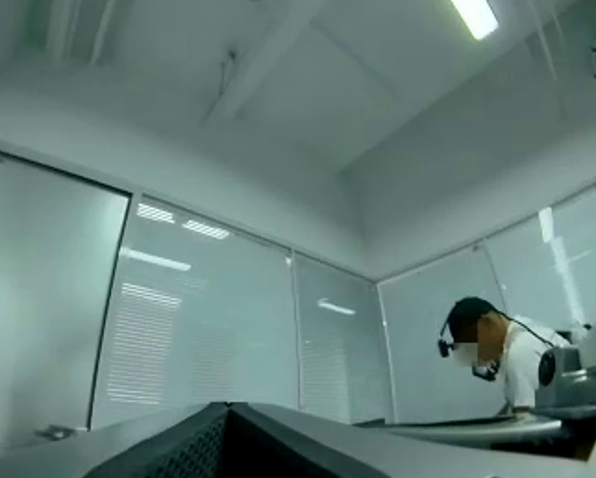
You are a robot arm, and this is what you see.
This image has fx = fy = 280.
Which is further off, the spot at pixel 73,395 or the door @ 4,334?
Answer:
the spot at pixel 73,395
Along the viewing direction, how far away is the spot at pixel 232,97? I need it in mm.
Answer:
Somewhere near 2150 millimetres.
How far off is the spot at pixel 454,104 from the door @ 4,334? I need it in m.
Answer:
I get 3.965 metres.
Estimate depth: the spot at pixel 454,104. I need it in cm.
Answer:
I'd say 277.2 centimetres.
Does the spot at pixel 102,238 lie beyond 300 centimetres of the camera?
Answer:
no
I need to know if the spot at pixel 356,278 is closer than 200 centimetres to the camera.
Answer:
no
